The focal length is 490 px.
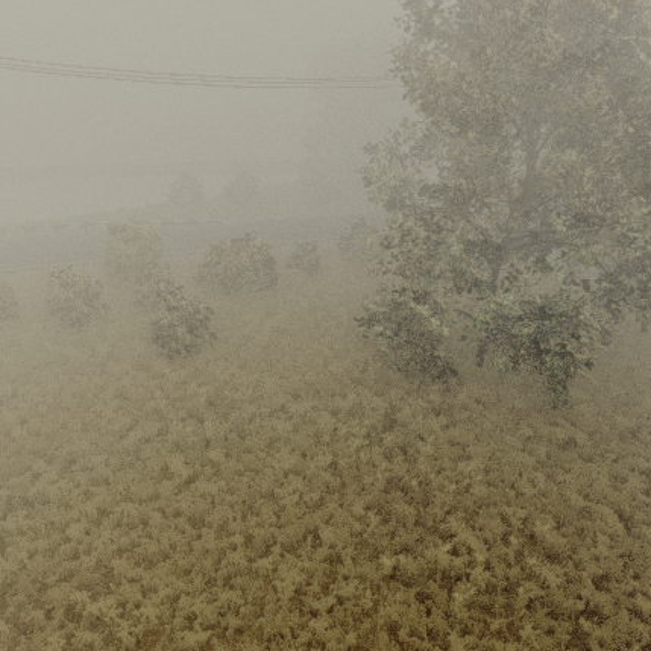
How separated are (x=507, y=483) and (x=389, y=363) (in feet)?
23.4

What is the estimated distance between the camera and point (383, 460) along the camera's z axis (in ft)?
48.4

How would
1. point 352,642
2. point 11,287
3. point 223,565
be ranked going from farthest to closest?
1. point 11,287
2. point 223,565
3. point 352,642

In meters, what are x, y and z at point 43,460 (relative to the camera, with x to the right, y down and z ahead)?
(-8.97, 4.32, 14.72)

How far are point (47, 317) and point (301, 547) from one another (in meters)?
18.3

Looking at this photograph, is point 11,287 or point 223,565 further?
point 11,287

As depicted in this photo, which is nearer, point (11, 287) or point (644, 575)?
point (644, 575)

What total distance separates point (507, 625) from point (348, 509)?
4.80m

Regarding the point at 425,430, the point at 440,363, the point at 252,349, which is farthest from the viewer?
the point at 252,349

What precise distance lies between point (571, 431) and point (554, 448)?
3.85ft

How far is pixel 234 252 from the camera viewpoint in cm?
2733

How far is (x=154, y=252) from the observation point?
28047 millimetres

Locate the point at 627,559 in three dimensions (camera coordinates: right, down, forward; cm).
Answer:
(771, 603, 1241)

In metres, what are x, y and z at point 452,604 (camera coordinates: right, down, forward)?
(2.91, 6.44, 10.85)

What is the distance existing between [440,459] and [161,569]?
30.0ft

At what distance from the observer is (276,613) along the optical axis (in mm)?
10549

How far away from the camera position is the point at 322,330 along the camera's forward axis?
77.0ft

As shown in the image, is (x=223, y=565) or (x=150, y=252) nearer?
(x=223, y=565)

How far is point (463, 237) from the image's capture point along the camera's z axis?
16776 millimetres

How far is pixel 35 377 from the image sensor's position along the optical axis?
18.5 m
